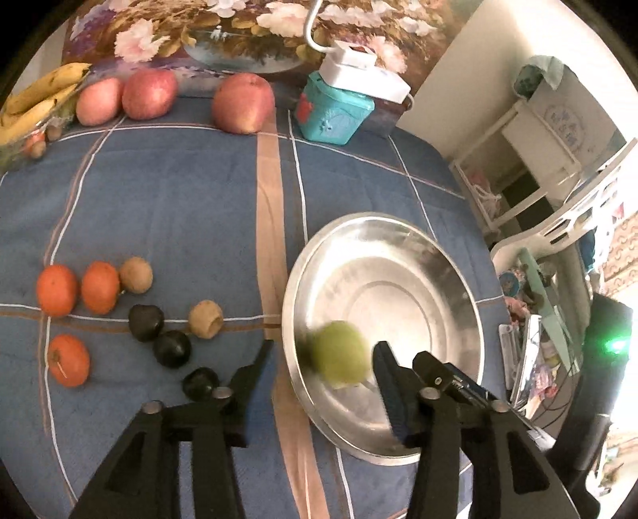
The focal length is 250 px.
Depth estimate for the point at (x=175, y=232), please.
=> ~16.4 cm
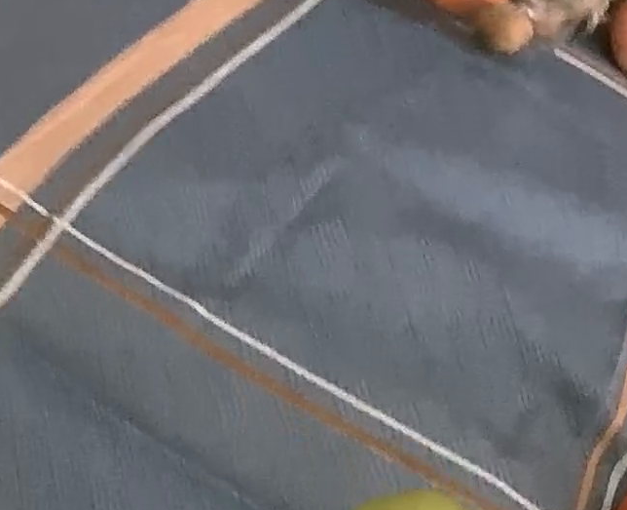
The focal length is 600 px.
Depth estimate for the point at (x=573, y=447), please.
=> ~16.1 cm
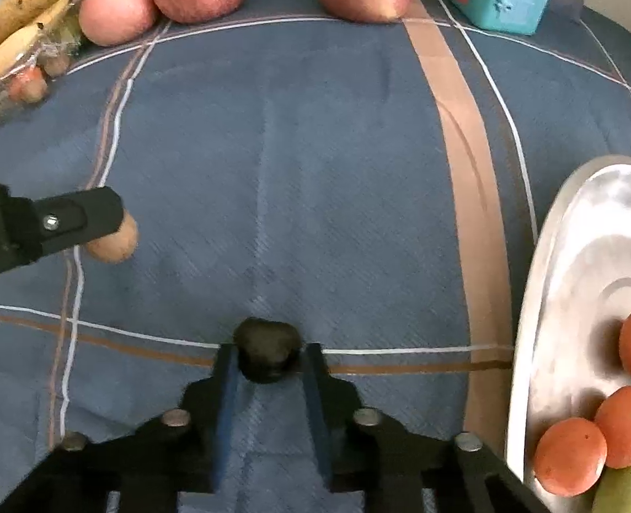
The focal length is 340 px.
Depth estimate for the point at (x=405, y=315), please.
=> ~13.1 cm
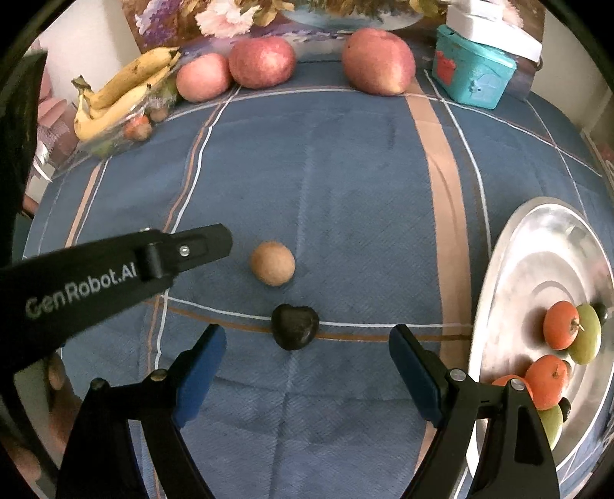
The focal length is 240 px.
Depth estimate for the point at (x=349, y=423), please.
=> ~11.1 cm
